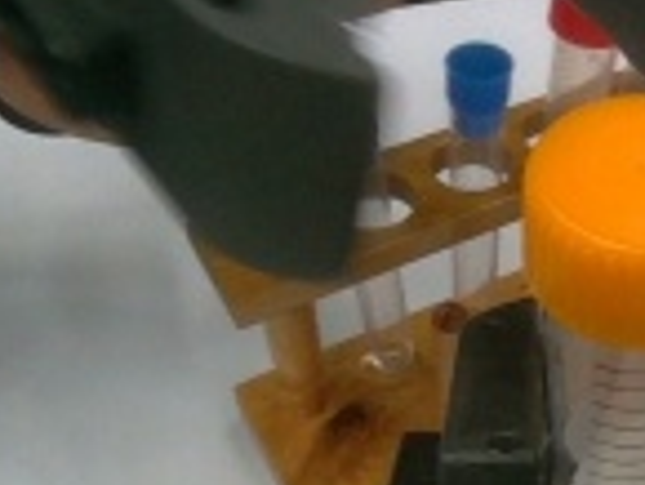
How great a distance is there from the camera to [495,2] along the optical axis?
1.604ft

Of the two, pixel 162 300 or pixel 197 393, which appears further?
pixel 162 300

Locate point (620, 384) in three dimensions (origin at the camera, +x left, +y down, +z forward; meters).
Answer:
(-0.023, 0.011, 0.072)

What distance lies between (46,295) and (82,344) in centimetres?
2.9

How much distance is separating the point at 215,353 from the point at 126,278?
0.051 m

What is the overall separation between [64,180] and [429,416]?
195mm

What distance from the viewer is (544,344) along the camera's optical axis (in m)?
0.079

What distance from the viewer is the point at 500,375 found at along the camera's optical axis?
81mm

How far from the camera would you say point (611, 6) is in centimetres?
11.0

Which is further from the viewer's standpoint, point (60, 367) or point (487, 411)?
point (60, 367)

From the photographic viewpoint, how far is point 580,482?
83 millimetres

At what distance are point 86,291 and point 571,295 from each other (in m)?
0.317

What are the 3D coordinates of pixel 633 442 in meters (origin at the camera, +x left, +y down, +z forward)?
(-0.026, 0.017, 0.077)

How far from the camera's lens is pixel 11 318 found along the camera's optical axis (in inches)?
14.12

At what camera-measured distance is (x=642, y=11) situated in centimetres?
10.5

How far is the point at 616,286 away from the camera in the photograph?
0.198 ft

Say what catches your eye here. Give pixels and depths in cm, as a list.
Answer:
- wooden tube rack [295,349]: 26.9 cm
- blue-capped tube [478,86]: 22.9 cm

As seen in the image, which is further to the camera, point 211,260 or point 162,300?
point 162,300
